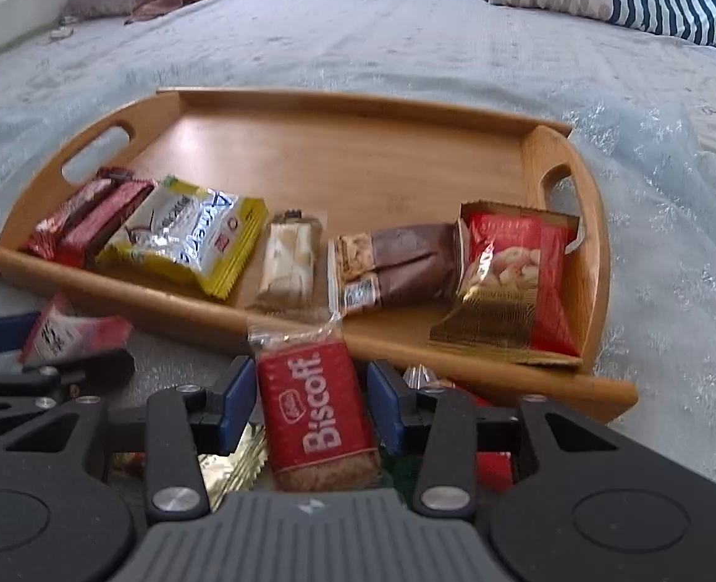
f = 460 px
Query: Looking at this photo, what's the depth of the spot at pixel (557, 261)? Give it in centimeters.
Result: About 19.1 centimeters.
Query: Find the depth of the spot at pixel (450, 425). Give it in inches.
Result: About 3.2 inches.
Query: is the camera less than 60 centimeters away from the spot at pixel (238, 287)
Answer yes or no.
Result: Yes.
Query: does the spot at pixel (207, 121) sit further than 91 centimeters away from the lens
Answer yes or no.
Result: No.
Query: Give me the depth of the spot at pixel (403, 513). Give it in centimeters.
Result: About 5.7 centimeters.
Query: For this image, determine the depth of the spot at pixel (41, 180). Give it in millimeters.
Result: About 261 millimeters.
